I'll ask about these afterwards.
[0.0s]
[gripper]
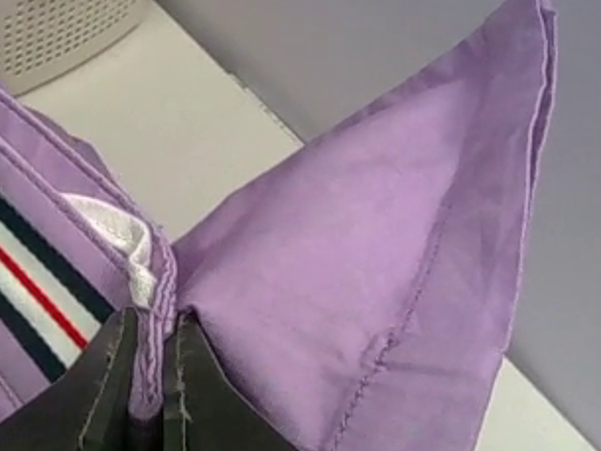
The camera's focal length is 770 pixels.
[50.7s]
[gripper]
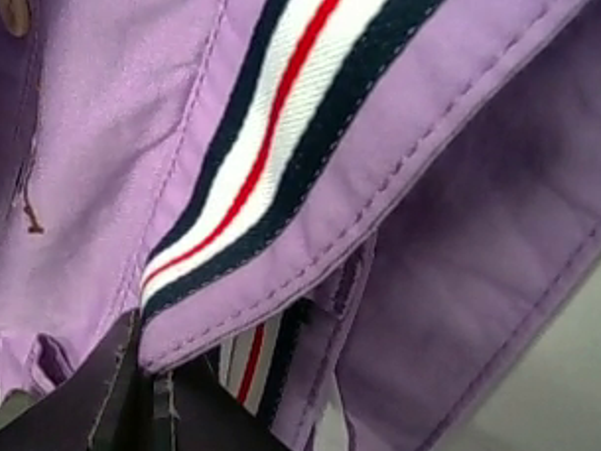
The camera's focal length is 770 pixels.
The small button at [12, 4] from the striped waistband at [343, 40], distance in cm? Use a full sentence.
Measured in 3D, the distance from the small button at [12, 4] to the striped waistband at [343, 40] is 9.8 cm.
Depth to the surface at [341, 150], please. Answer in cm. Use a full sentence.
The surface at [341, 150] has a depth from the camera of 9.4 cm.
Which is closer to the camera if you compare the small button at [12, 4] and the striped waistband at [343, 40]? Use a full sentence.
In the comparison between the small button at [12, 4] and the striped waistband at [343, 40], the closer to the camera is the striped waistband.
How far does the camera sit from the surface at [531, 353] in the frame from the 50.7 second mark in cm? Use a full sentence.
Measured from the camera, the surface at [531, 353] in the frame from the 50.7 second mark is 11.4 cm away.
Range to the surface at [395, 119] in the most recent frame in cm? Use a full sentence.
The camera is separated from the surface at [395, 119] in the most recent frame by 8.8 cm.
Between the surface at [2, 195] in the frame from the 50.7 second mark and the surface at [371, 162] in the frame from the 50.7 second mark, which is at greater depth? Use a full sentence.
Comparing the surface at [371, 162] in the frame from the 50.7 second mark and the surface at [2, 195] in the frame from the 50.7 second mark, the more distant object is the surface at [2, 195] in the frame from the 50.7 second mark.
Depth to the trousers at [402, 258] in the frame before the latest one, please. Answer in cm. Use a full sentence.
Looking through the camera, the trousers at [402, 258] in the frame before the latest one is about 19.8 cm away.
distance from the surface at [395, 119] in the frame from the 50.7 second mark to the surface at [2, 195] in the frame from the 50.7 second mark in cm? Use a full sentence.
Going straight from the surface at [395, 119] in the frame from the 50.7 second mark to the surface at [2, 195] in the frame from the 50.7 second mark covers 13.2 cm.
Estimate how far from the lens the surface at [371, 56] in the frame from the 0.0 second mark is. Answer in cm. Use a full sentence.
Relative to the camera, the surface at [371, 56] in the frame from the 0.0 second mark sits at a depth of 63.7 cm.
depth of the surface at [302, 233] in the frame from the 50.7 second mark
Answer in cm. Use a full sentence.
The range from the camera to the surface at [302, 233] in the frame from the 50.7 second mark is 9.9 cm.
